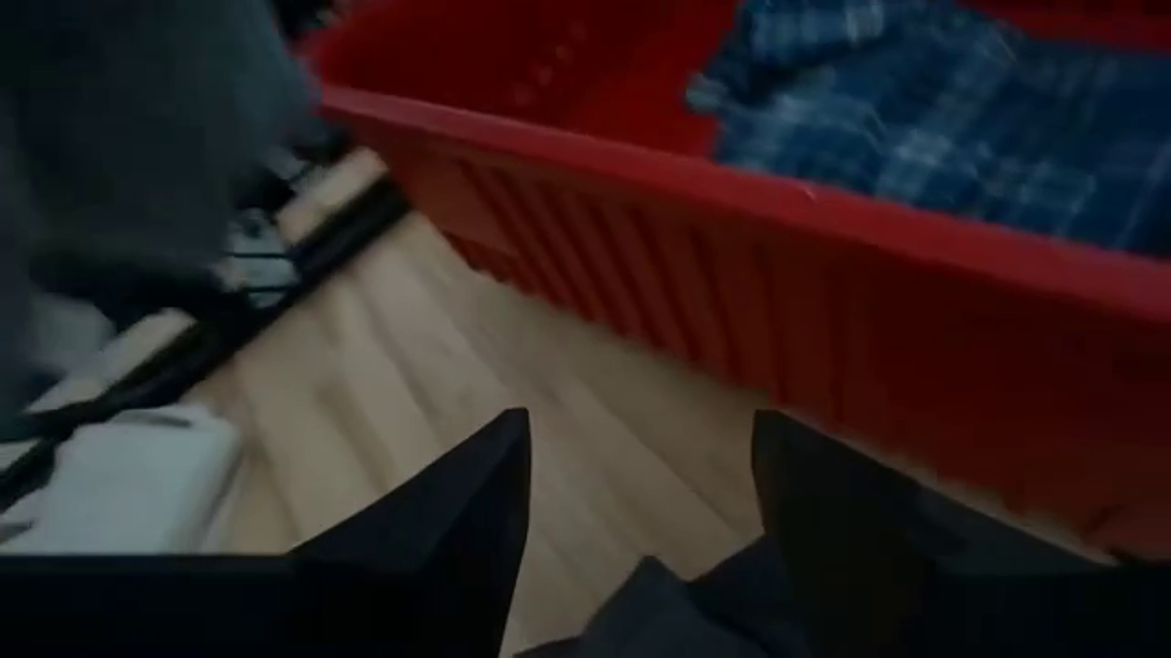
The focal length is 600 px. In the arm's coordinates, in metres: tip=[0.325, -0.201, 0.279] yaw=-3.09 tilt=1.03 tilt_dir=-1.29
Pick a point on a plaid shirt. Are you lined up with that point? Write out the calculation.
Plaid shirt: pixel (891, 99)
Where the gripper would land, going straight down: (791, 652)
Gap right in the image ≈ 0.134 m
Gap up in the image ≈ 0.305 m
Image right, in the arm's axes = (cos(yaw), sin(yaw)) = (cos(-3.09), sin(-3.09)) = (-0.999, -0.052)
Image up, in the arm's axes = (-sin(yaw), cos(yaw)) = (0.052, -0.999)
Move = gap right * image right + gap up * image up = 0.134 * (-0.999, -0.052) + 0.305 * (0.052, -0.999) = (-0.118, -0.312) m
New position = tip + move = (0.325, -0.201) + (-0.118, -0.312) = (0.207, -0.513) m
Length of the move = sqrt((-0.118)^2 + (-0.312)^2) = 0.334 m
Lined up (within 0.02 m)? 0.334 >= 0.02, so no
